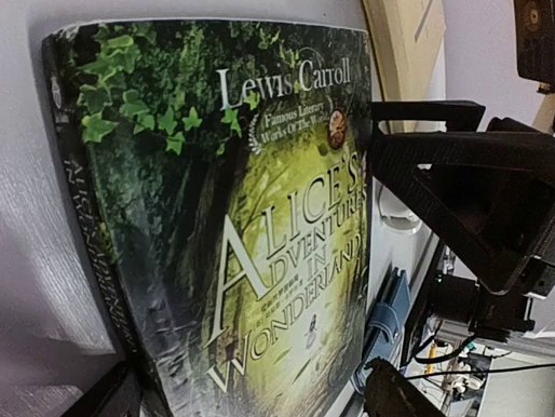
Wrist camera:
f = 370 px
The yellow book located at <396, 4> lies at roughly 7.7 in from the camera.
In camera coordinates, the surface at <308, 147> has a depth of 5.1 in.
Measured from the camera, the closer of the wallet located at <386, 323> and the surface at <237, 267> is the surface at <237, 267>.
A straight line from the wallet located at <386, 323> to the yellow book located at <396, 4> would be 9.3 in long.
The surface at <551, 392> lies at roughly 147.6 in from the camera.
